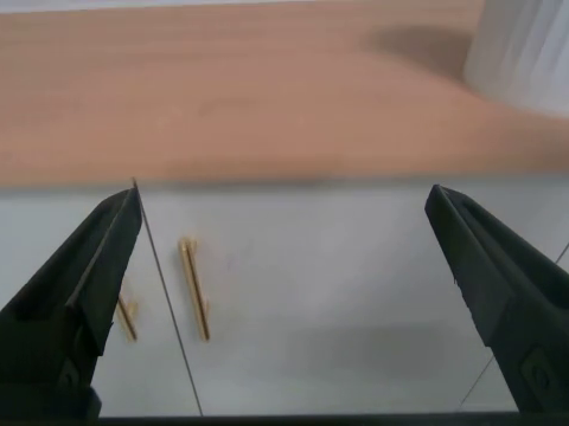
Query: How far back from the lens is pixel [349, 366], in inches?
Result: 20.8 inches.
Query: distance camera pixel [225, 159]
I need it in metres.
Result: 0.285 metres.
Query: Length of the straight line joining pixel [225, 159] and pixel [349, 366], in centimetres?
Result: 37.5 centimetres.
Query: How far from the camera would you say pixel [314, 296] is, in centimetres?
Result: 40.8 centimetres.
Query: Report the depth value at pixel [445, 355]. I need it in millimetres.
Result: 526 millimetres.
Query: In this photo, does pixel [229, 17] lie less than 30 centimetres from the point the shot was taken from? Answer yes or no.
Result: No.
